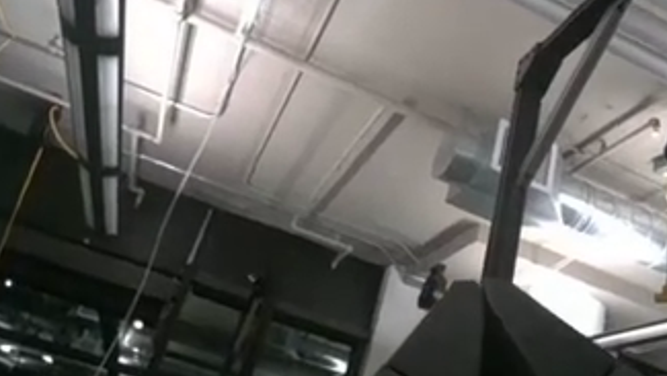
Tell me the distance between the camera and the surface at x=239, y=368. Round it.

391 cm

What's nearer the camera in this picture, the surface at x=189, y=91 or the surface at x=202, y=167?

the surface at x=189, y=91

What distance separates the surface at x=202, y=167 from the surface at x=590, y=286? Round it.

227 cm

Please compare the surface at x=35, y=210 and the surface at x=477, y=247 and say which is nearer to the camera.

the surface at x=477, y=247

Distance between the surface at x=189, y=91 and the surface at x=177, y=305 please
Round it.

137 cm

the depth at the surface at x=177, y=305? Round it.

397 cm

